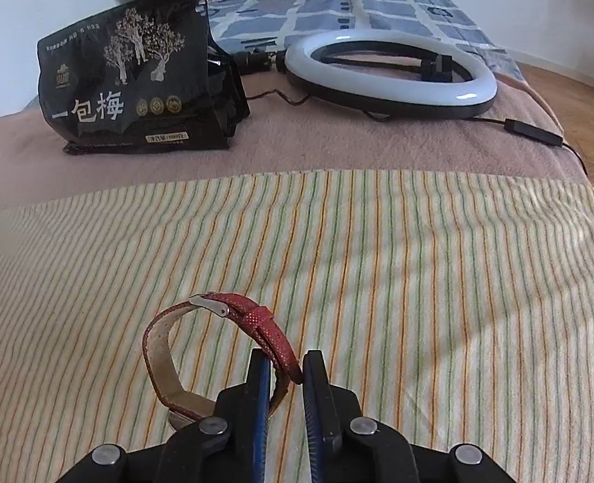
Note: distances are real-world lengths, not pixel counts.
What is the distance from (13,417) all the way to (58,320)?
8.2cm

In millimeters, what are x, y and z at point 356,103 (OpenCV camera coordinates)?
(57, -130, 307)

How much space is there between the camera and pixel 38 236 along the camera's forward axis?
0.853 feet

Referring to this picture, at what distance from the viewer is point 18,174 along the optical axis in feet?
1.129

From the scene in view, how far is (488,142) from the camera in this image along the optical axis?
0.932ft

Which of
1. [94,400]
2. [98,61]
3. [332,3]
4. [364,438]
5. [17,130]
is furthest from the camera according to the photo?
[332,3]

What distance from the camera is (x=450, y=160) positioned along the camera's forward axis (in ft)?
0.890

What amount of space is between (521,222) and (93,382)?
0.308 m

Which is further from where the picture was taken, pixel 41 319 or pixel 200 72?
pixel 200 72

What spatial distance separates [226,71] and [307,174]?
0.122 meters

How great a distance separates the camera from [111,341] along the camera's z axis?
19.0 cm

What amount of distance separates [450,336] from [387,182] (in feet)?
0.407

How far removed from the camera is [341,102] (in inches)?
12.33

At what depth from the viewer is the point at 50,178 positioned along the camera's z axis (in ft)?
1.059

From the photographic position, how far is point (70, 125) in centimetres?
31.3

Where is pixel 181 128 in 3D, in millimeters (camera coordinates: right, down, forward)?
(-103, -103, 288)

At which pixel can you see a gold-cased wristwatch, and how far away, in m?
(215, 344), 0.185 m

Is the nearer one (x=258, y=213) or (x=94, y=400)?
(x=94, y=400)
